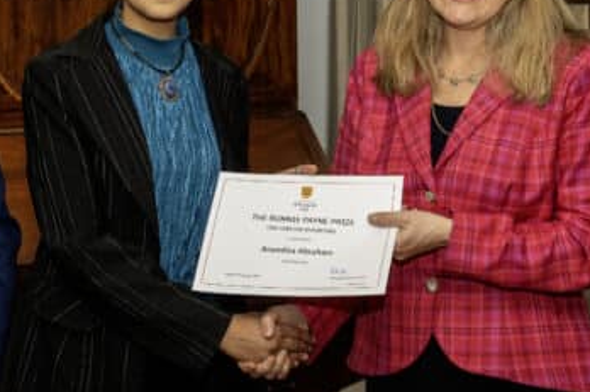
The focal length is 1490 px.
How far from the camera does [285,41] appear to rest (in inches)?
173

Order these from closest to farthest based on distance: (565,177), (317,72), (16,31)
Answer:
(565,177), (16,31), (317,72)

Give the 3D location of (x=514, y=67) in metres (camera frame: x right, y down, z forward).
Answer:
(0.32, -0.19, 2.17)

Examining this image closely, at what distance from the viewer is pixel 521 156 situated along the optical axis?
2.15 metres

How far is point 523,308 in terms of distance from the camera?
2172 mm

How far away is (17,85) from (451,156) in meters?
2.08

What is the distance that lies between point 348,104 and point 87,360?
57 centimetres

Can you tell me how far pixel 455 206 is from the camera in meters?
2.19

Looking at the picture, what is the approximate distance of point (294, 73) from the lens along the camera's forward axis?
4.43 metres

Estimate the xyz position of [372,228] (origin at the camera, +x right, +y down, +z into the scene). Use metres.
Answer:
(0.11, 0.05, 2.18)

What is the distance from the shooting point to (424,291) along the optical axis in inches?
86.8

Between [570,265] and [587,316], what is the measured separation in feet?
0.48

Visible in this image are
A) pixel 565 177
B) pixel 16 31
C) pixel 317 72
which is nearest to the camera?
pixel 565 177

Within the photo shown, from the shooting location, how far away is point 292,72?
442 centimetres

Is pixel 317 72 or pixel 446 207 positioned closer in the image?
pixel 446 207

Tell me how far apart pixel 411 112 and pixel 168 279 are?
45cm

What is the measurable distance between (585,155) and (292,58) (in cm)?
233

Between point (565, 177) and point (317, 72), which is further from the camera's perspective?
point (317, 72)

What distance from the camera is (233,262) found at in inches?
87.4

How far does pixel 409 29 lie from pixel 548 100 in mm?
266

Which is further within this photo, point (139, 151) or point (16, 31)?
point (16, 31)

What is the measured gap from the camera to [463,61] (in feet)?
7.43

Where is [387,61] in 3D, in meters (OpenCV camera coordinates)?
(0.14, -0.21, 2.30)
